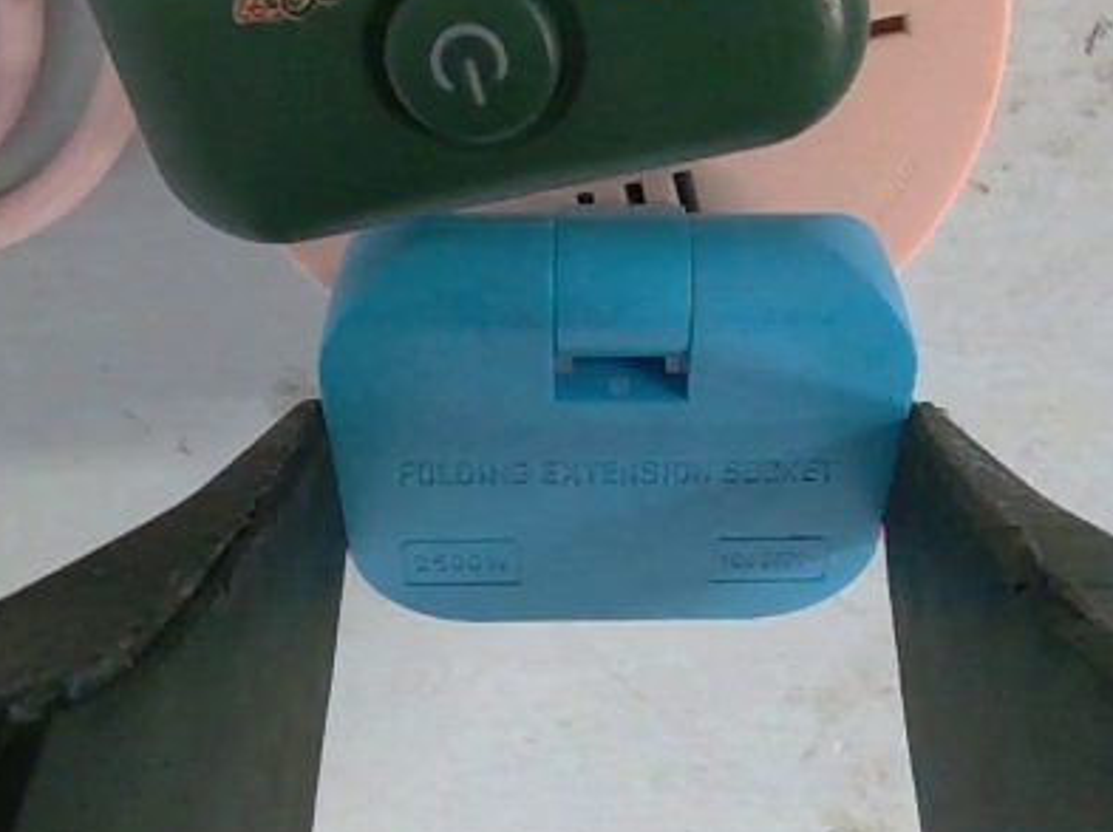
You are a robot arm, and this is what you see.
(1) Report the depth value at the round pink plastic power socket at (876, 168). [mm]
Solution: 156 mm
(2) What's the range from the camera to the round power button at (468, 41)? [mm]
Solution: 87 mm
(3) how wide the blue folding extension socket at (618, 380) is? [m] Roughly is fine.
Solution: 0.06 m
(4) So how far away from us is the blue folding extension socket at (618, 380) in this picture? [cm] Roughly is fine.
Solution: 13 cm
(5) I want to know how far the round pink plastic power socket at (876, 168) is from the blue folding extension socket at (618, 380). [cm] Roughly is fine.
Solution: 5 cm
